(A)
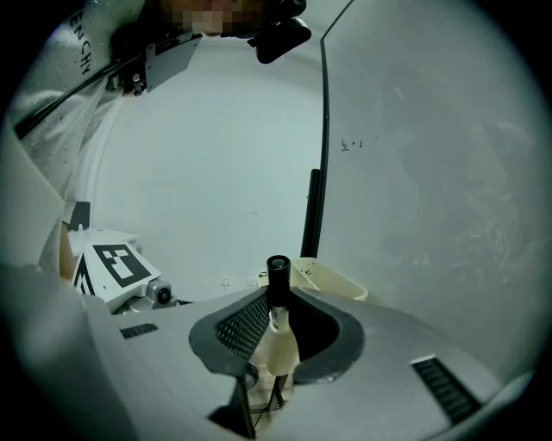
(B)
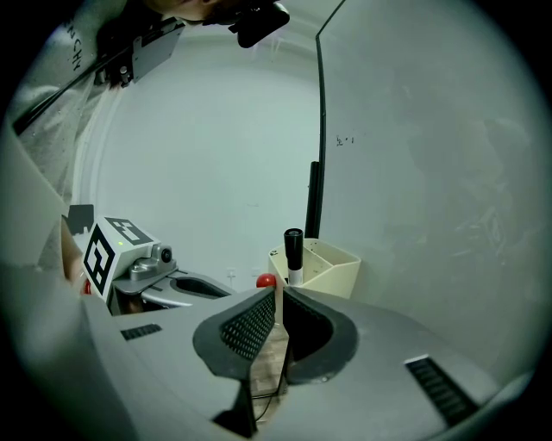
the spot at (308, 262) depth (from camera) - 18.5 centimetres
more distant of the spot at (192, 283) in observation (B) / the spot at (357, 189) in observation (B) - The spot at (357, 189) in observation (B)
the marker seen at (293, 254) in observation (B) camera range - 12.0 centimetres
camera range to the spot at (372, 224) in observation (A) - 12.9 centimetres
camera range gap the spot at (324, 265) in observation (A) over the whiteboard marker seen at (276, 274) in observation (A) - 10.2 centimetres
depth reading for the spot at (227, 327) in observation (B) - 5.1 centimetres
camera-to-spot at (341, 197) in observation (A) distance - 18.2 centimetres
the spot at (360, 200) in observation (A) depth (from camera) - 14.9 centimetres
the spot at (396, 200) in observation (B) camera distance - 11.5 centimetres
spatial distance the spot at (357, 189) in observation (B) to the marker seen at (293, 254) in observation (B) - 13.9 centimetres
